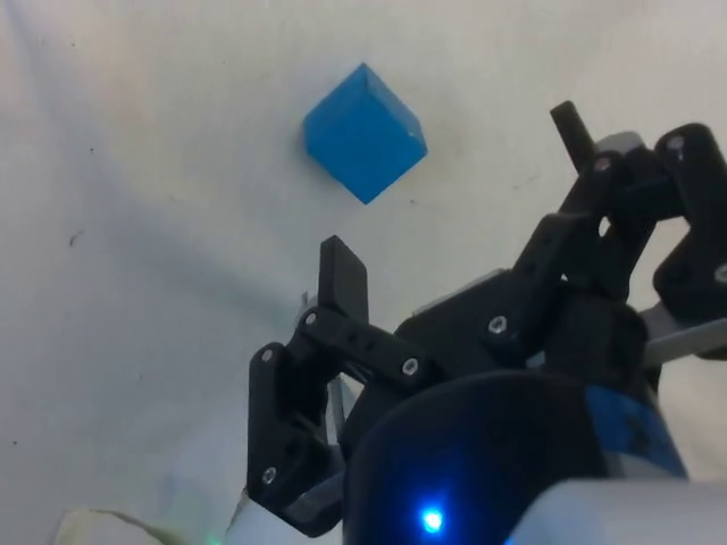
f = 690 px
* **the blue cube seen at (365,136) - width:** 2.3 in
